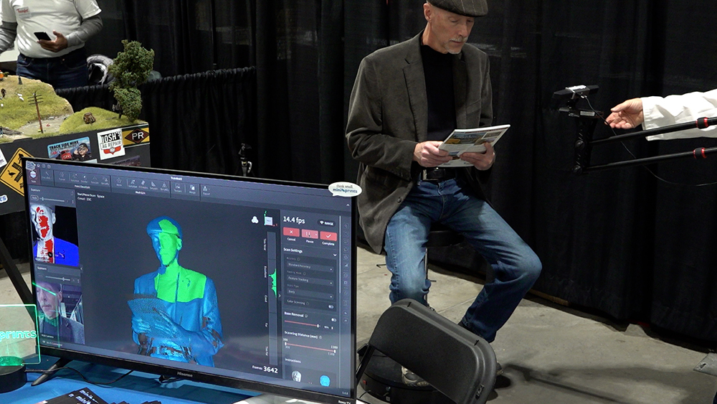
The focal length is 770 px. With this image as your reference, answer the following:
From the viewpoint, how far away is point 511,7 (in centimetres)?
387

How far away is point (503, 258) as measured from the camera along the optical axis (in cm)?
294

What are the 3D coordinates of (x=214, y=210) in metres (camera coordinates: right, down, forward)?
(-0.29, 0.02, 1.55)

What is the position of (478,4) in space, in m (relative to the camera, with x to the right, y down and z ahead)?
(0.45, -0.74, 2.87)

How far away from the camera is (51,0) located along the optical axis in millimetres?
4715

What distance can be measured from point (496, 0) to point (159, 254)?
2.85 meters

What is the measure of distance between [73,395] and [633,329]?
9.58 ft

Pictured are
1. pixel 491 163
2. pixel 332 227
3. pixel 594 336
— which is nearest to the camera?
pixel 332 227

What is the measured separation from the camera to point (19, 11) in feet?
15.6

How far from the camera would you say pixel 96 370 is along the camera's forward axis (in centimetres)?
175

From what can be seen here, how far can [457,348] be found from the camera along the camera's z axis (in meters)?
1.51

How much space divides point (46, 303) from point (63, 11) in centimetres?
356

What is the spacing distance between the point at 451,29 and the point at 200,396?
179cm

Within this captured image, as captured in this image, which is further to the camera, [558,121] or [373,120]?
[558,121]

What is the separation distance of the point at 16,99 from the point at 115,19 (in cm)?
317

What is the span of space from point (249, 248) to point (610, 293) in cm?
270

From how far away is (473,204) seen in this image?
3.02 m

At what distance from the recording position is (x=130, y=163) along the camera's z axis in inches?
156

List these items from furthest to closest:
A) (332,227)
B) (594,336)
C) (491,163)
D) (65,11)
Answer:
(65,11) → (594,336) → (491,163) → (332,227)

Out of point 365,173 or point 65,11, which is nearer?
point 365,173

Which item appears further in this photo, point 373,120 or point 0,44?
point 0,44

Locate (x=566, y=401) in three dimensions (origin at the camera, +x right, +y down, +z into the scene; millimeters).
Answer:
(852, 815, 3137)

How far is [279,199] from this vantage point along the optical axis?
1.50m
